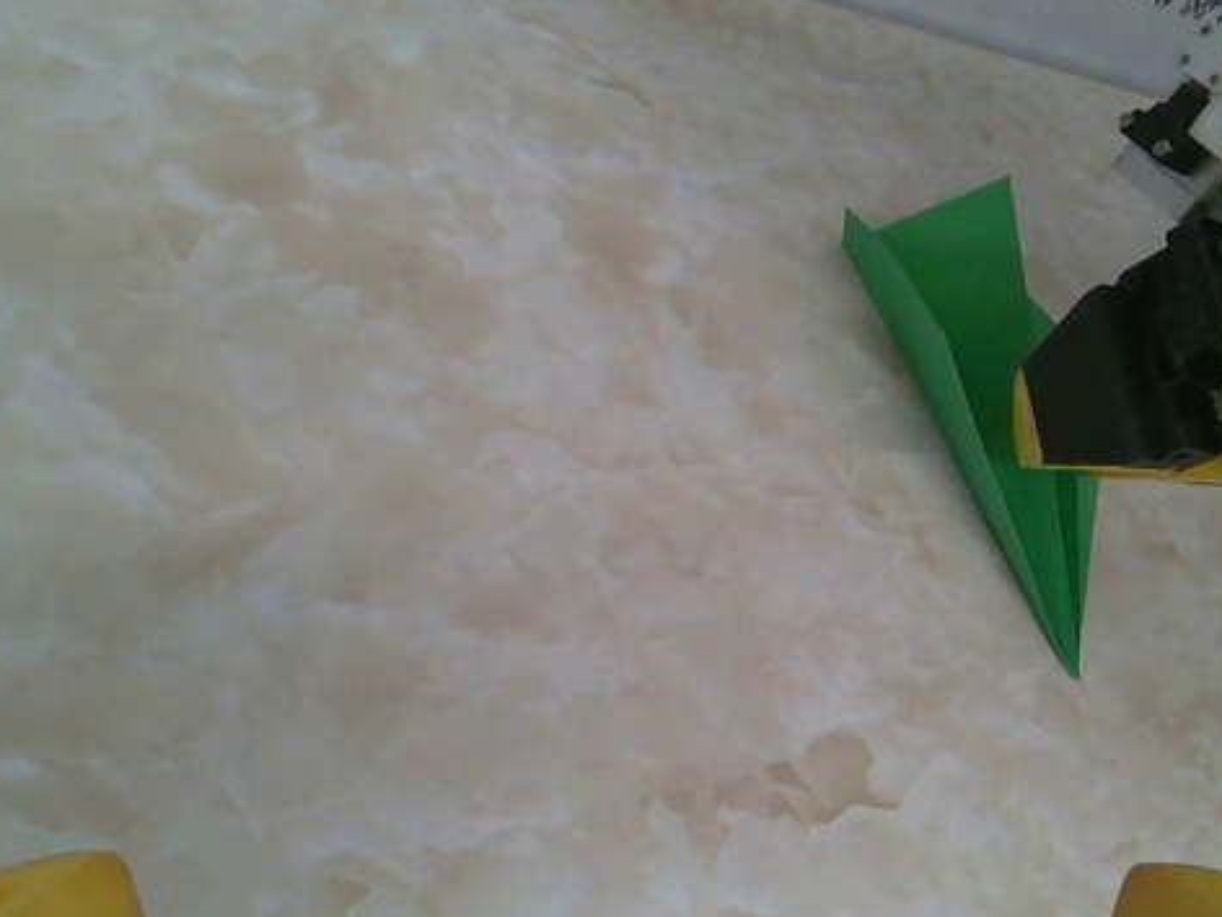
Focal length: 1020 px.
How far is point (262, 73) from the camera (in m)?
0.370
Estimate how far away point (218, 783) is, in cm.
24.6
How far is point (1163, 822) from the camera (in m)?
0.355
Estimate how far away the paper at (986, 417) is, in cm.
41.3
